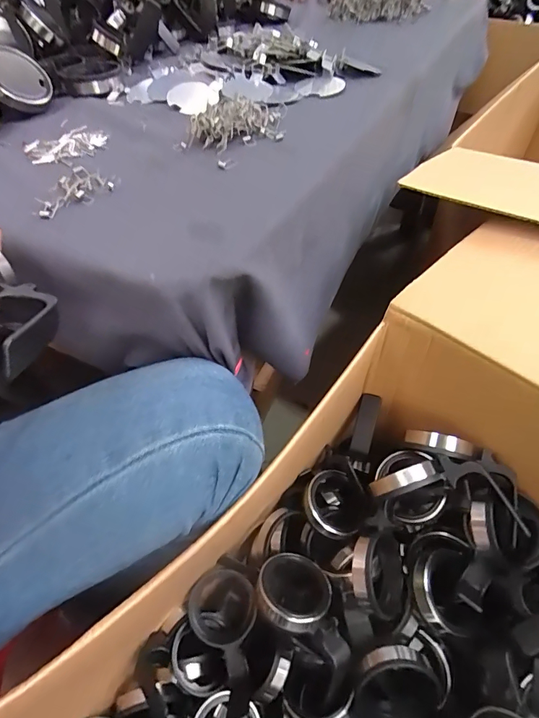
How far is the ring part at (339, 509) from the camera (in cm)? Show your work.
Opposite edges: (334, 469), (334, 540)
Physical span ~ 7.6 cm
Span in pixels = 540 - 469 = 71 px
Focal length ~ 410 px
Distance = focal length * physical span / span in pixels = 410 * 7.6 / 71 = 43.9 cm
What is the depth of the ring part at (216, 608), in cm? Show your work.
Opposite edges: (220, 566), (220, 649)
Physical span ~ 8.8 cm
Span in pixels = 649 - 566 = 83 px
Distance = focal length * physical span / span in pixels = 410 * 8.8 / 83 = 43.5 cm
